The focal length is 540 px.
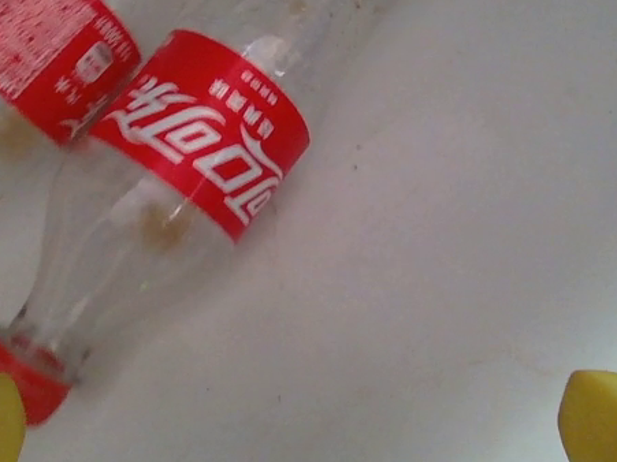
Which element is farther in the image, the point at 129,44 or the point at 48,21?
the point at 129,44

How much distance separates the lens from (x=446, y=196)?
220mm

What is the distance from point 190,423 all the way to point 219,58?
0.421 feet

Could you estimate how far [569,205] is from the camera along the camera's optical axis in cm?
22.4

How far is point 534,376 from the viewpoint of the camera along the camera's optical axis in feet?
0.692

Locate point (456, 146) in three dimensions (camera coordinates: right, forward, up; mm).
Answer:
(61, 224, 35)

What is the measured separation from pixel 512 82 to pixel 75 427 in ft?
0.725

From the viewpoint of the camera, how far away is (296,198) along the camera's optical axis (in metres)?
0.214

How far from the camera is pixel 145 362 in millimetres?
198

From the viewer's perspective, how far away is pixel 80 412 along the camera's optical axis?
19.3 centimetres

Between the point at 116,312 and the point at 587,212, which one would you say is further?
the point at 587,212

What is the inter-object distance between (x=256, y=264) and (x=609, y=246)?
14.2 cm

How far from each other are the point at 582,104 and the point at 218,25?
162 mm

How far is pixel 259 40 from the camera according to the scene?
0.526ft

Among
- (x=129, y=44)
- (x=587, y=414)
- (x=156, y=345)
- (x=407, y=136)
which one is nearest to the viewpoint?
(x=587, y=414)

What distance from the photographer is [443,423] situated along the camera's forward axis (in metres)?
0.205

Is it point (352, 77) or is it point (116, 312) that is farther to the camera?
point (352, 77)

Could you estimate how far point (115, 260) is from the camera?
0.161m

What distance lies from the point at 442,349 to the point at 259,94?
11.9 centimetres

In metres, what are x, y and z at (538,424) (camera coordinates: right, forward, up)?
(0.085, 0.208, -0.072)

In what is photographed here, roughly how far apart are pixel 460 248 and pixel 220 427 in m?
0.114

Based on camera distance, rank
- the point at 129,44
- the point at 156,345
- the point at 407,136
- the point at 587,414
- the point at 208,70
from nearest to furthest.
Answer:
the point at 587,414
the point at 208,70
the point at 129,44
the point at 156,345
the point at 407,136

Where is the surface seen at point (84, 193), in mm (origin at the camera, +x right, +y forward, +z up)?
(-65, 153, 11)
